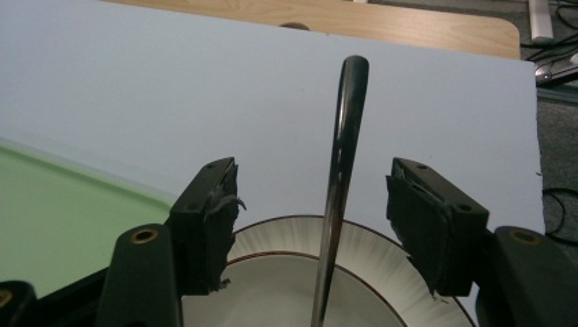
Question: Compute the depth of the surface at 269,151 in camera coordinates. A rough figure will do.
Answer: About 25 centimeters.

Question: Work out how far the spoon at 340,179 is from the camera's viewpoint. A rough figure will do.
Answer: About 11 centimeters.

Question: Please give distance of the spoon at 340,179 from the surface at 156,105. A rough figure will do.
Answer: About 24 centimeters.

Question: Judging from the image, how far is the surface at 397,117 from the surface at 216,307? A rough figure will do.
Answer: About 20 centimeters.

Question: What is the distance between the camera and the surface at 397,117? A rough figure will do.
Answer: About 26 centimeters.

Question: Which is the more faraway one, the surface at 156,105 or the surface at 262,241?
Answer: The surface at 156,105.

